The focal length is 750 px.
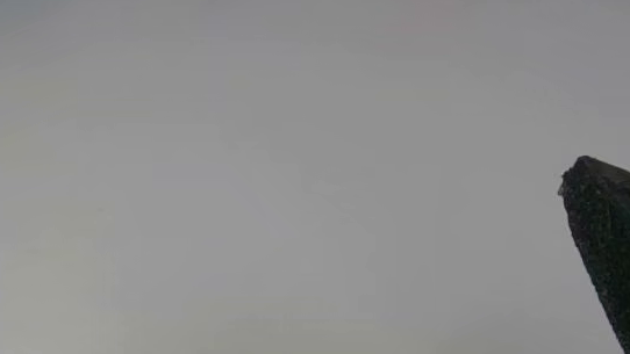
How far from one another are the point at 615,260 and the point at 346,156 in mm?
231

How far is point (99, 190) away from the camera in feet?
1.026

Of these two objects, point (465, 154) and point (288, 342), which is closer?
point (288, 342)

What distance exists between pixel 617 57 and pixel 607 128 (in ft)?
0.223

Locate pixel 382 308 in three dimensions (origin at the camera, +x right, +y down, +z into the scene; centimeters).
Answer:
(2.3, 4.7, 27.3)

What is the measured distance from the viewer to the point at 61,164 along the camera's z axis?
1.063ft

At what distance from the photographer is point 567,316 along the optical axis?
27.6 centimetres

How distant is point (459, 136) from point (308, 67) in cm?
8.8

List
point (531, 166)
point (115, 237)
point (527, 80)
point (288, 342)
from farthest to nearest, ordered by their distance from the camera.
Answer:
point (527, 80), point (531, 166), point (115, 237), point (288, 342)

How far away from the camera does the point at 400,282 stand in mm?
283

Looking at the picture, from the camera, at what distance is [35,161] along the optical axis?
0.325 metres

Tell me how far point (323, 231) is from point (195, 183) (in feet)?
0.197

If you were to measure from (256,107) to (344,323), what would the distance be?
13.6 centimetres

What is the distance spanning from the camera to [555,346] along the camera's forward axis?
26.5 centimetres

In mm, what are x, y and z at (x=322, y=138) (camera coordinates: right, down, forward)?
(2, -17, 349)

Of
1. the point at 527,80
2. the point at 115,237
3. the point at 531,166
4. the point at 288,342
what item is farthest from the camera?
the point at 527,80

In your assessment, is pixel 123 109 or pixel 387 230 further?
pixel 123 109

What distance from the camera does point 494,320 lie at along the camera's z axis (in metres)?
0.271

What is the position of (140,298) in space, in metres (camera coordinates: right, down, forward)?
(-0.064, 0.045, 0.268)

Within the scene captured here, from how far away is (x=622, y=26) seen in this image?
1.458 ft

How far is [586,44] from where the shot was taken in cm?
42.6

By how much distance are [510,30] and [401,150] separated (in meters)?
0.132
